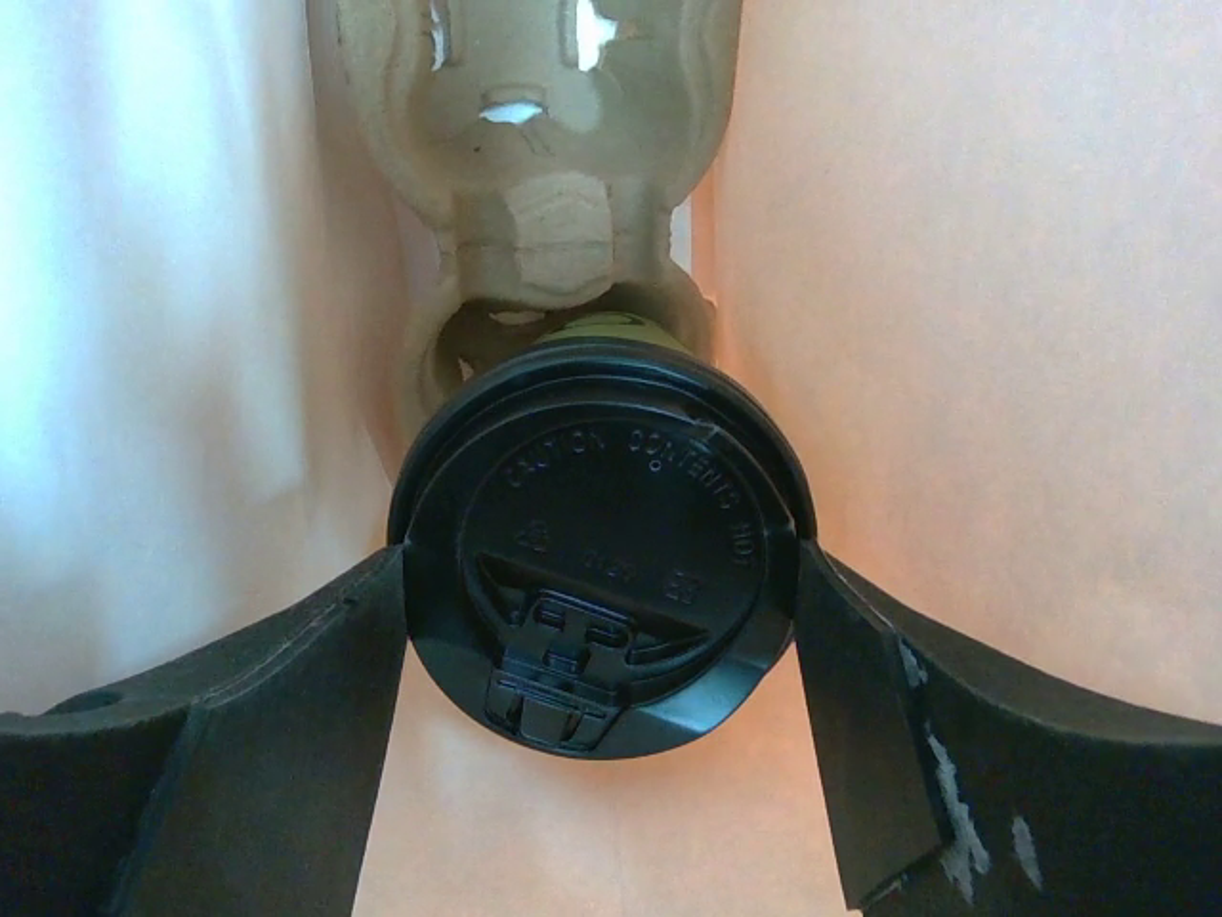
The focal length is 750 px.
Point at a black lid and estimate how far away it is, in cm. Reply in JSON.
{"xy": [600, 511], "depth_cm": 13.8}
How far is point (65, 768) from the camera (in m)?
0.053
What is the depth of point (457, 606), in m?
0.144
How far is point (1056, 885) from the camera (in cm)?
6.4
